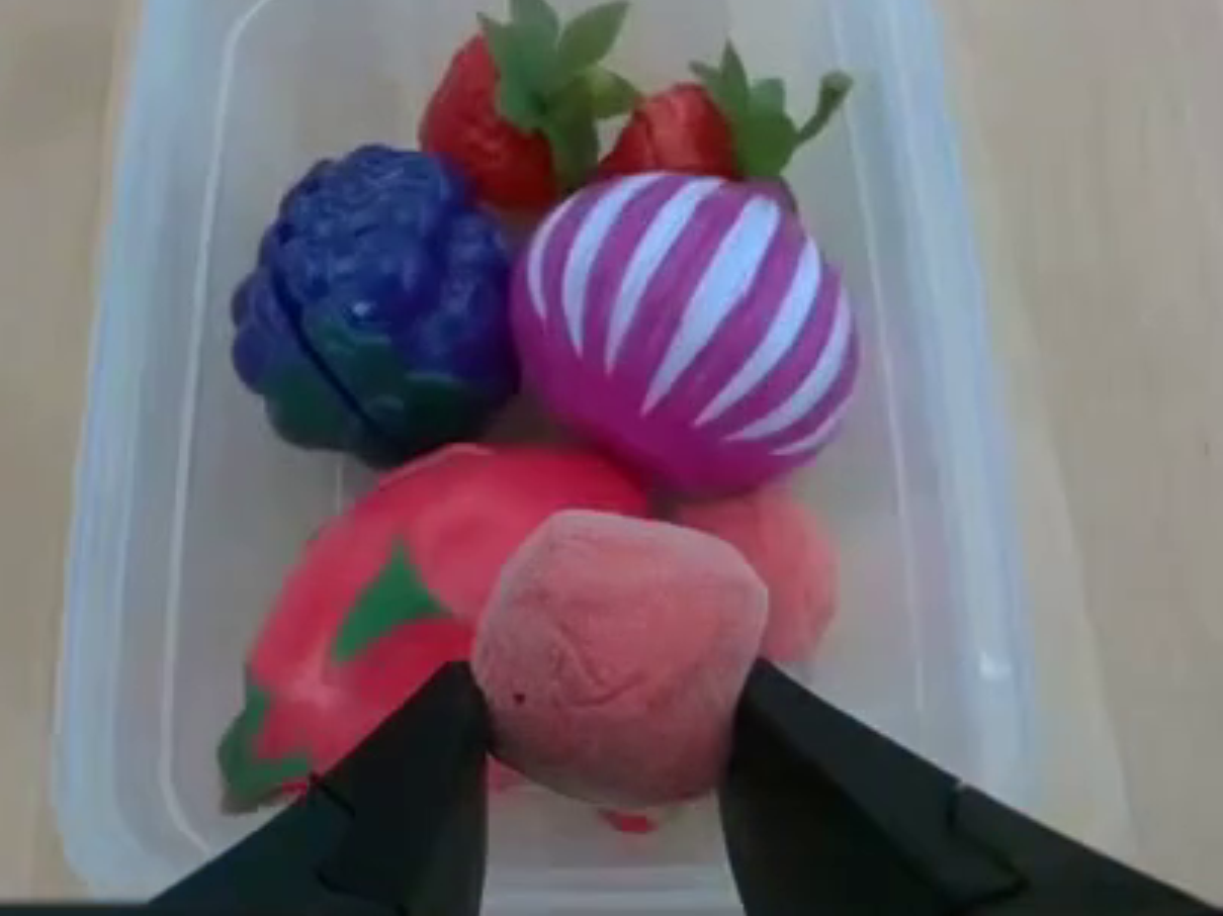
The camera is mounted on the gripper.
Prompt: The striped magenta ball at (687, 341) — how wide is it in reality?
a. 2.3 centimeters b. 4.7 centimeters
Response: b

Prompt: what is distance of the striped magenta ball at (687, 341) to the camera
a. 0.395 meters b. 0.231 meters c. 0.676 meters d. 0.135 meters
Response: d

